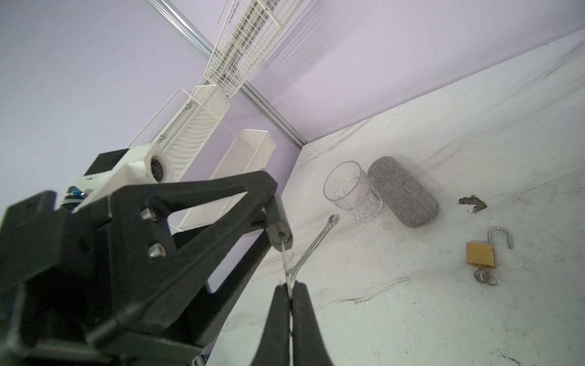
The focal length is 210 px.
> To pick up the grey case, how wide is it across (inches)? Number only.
2.3
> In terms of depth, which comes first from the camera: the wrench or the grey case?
grey case
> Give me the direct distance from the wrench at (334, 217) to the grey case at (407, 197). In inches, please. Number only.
6.9
